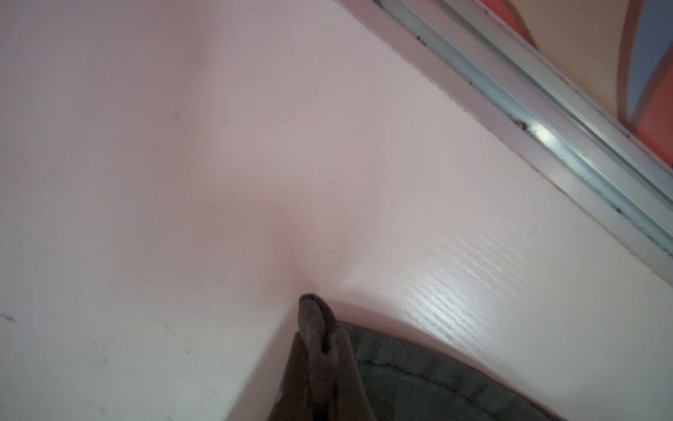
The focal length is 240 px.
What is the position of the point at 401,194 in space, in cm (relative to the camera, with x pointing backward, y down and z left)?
(-11.1, -0.7, -3.4)

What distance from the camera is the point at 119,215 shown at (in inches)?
4.33

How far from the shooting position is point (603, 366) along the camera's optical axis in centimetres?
11.7

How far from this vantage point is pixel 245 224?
0.110 meters

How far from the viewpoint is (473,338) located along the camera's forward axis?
11.5cm

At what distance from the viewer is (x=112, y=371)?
0.114 meters

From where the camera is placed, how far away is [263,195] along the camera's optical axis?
0.110 meters

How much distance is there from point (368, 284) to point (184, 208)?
3.65 inches

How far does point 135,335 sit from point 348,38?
0.539ft

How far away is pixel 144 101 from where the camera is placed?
108 mm

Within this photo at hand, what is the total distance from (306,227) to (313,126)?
0.044 meters

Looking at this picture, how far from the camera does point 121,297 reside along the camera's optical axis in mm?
112

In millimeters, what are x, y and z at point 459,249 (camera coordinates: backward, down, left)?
(-113, 17, -62)

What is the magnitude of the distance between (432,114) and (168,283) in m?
0.145

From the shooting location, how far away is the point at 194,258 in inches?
4.37

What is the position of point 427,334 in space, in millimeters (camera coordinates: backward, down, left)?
(-115, 56, -48)

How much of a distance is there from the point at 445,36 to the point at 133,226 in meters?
0.180

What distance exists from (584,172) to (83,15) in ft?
0.855
